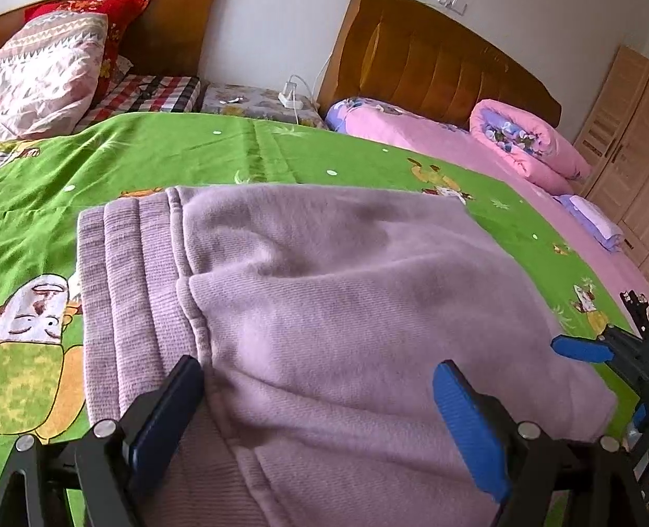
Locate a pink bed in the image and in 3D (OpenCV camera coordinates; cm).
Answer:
[452, 146], at (49.4, -45.8, 113.1)

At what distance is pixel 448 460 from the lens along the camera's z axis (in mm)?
99

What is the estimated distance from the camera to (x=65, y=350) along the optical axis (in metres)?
0.124

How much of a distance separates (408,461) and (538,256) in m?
0.439

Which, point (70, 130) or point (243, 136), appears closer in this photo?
point (243, 136)

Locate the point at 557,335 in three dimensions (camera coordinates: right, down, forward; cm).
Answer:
(19.3, 5.6, 21.1)

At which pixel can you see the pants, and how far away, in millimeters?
[321, 334], 119 millimeters

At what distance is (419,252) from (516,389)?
0.328 ft

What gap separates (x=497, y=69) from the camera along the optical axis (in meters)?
1.453

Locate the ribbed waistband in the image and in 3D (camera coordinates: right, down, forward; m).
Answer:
(128,292), at (-0.080, 0.011, 0.114)

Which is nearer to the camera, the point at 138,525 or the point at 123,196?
the point at 138,525

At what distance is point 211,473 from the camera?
7.5 centimetres

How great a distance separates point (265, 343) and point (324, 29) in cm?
160.4

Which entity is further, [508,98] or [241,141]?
[508,98]

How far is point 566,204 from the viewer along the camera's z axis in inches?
51.31

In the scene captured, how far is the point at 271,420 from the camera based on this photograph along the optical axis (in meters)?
0.094

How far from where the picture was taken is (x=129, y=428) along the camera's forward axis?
0.206 ft

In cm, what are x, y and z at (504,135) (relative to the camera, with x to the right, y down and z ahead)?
(89.6, -65.2, 134.2)

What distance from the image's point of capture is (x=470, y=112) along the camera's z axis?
5.105 ft

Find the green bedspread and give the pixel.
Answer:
(8, 230)

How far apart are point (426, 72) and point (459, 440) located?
5.548 feet
